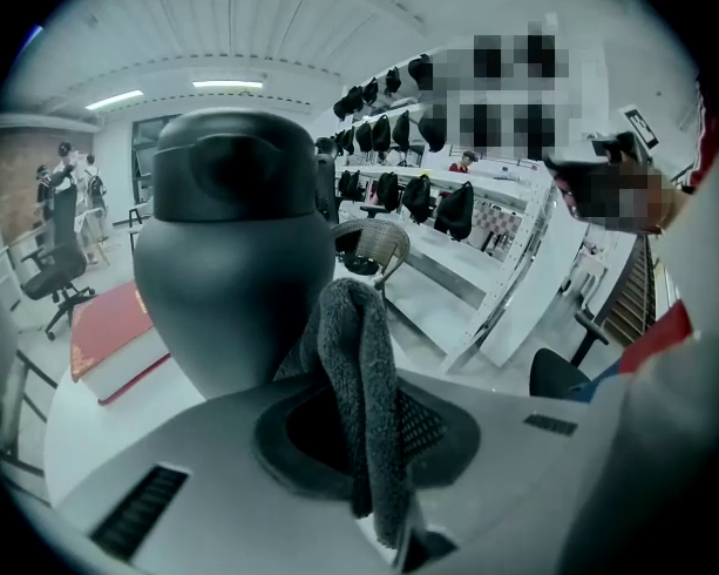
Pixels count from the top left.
In this picture, how far from the camera is pixel [442, 140]?
Pixel [442, 140] is at a depth of 69.5 cm.
Work out how far pixel [368, 215] is from the camera's viewpoint.
The distance between the lens and pixel [368, 215] is 118.6 cm.
How far is pixel [412, 139] from where the picture was taken?
The distance from the camera to pixel [412, 139] is 129.5 cm.
Estimate the true distance between pixel [319, 144] and pixel [392, 123].
Between pixel [319, 144] and pixel [392, 123], the distance is 57.6 cm.
Compute the depth of pixel [413, 317] in camera coordinates.
The distance from the camera to pixel [413, 317] is 112.7 cm.
